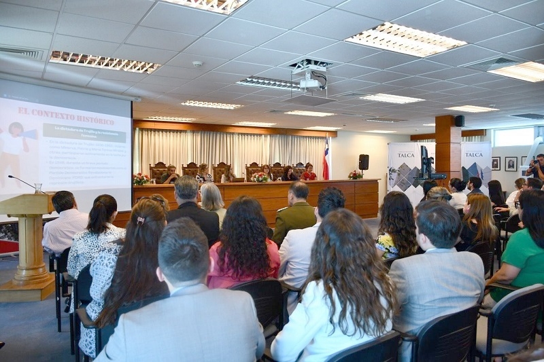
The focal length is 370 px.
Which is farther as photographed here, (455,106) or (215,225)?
(455,106)

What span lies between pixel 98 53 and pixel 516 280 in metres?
4.67

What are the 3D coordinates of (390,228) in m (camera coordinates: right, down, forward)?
(0.89, 0.36, 2.78)

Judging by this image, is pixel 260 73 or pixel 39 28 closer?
pixel 39 28

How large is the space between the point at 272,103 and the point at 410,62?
11.5 feet

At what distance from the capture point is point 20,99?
213 inches

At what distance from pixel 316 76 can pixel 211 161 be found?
24.1ft

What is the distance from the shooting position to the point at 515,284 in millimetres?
2463

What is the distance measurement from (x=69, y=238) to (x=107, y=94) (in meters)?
3.86

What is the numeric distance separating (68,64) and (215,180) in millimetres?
6295

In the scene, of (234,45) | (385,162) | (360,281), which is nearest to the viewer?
(360,281)

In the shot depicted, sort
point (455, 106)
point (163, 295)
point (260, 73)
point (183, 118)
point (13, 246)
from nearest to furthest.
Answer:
point (163, 295)
point (260, 73)
point (13, 246)
point (455, 106)
point (183, 118)

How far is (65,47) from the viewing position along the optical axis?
4.15 m

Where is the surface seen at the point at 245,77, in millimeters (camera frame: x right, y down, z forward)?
(-393, -1562, 5570)

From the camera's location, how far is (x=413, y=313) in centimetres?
183

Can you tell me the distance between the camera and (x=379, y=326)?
1.47 m

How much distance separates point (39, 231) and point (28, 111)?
6.85 feet

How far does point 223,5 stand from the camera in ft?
10.5

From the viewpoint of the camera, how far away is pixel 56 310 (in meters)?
3.85

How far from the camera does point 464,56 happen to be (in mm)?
4480

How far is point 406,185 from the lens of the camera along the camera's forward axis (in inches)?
408

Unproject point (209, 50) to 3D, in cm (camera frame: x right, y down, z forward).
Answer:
(-73, -152, 430)

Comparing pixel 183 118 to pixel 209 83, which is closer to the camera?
pixel 209 83
